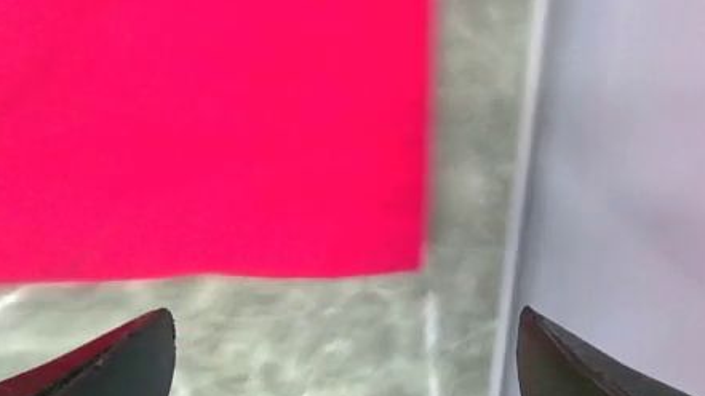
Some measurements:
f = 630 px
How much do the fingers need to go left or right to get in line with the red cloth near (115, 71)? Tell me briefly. Something like 3.4 in to the left.
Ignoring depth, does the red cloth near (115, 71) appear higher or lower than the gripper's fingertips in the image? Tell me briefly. In the image, the red cloth near (115, 71) appears higher than the gripper's fingertips.
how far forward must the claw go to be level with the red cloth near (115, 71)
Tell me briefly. Approximately 4.6 in.
